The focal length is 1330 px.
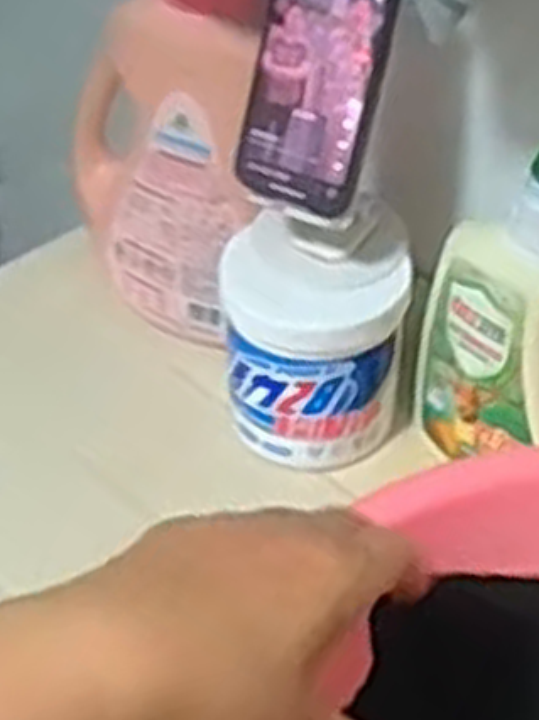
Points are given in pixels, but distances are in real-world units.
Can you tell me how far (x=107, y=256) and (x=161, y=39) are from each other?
178 millimetres

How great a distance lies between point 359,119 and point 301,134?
35 mm

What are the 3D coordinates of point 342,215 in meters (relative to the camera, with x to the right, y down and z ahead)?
(0.041, -0.081, 0.743)

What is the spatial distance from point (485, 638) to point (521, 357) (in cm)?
20.7

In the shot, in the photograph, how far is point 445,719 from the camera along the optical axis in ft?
1.813

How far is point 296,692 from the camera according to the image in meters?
0.399

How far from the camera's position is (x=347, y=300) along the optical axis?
787mm

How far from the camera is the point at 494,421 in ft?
2.525

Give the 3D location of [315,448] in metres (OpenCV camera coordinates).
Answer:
(0.029, 0.054, 0.826)

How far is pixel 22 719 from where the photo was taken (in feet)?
1.157

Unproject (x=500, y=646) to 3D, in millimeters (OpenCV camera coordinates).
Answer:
(97, 119, 561)

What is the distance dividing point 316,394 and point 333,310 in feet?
0.169

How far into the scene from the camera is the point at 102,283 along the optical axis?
922 mm

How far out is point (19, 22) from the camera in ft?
4.341

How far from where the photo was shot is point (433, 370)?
79.4 cm

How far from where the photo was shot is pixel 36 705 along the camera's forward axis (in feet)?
1.164
